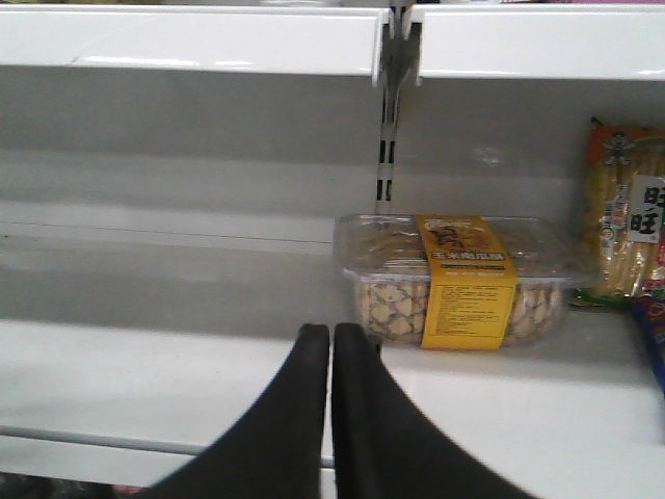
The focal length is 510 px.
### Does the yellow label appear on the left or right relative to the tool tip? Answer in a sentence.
Relative to the gripper, the yellow label is on the right.

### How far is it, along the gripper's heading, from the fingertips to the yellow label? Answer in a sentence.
The forward distance from the fingertips along the approach axis to the yellow label is 29.4 centimetres.

